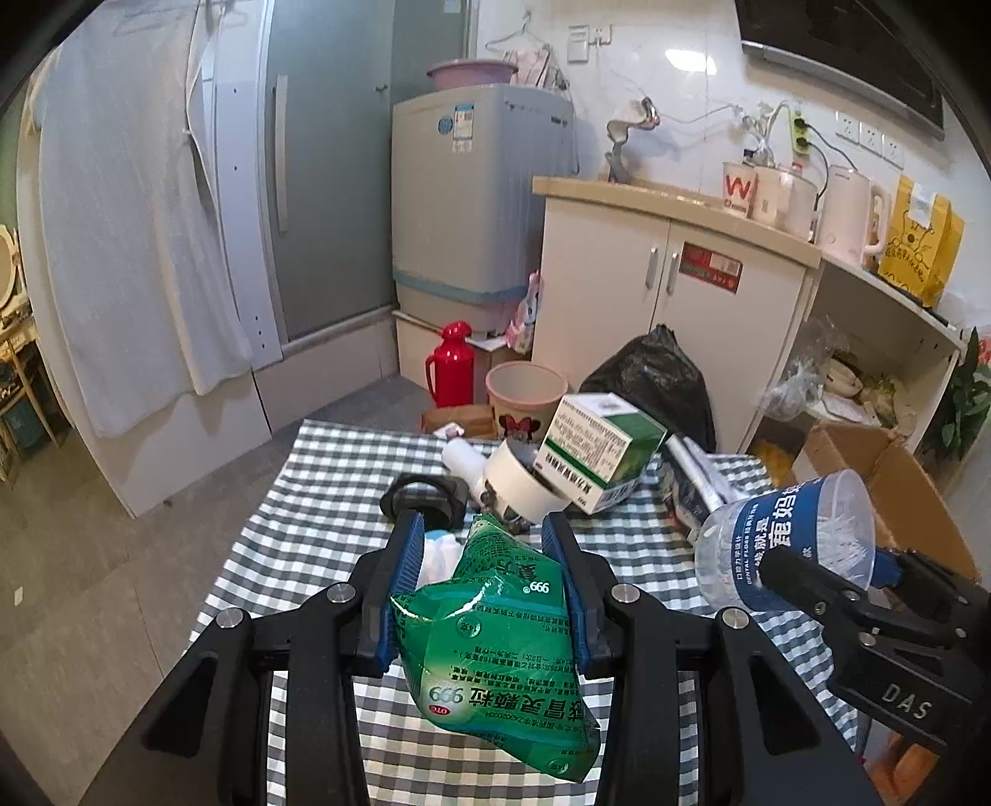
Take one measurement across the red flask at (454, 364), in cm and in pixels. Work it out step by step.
Physical size ~ 14.5 cm
Edge pixels: (425, 364), (474, 364)
Size in the image = 474 - 425 = 49 px
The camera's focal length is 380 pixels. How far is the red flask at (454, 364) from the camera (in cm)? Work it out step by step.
Distance = focal length * physical size / size in the image = 380 * 14.5 / 49 = 112.4 cm
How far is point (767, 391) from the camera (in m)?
0.705
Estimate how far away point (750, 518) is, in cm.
13.7
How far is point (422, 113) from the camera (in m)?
0.837
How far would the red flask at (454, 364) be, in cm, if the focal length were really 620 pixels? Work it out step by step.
Distance = focal length * physical size / size in the image = 620 * 14.5 / 49 = 183.5 cm
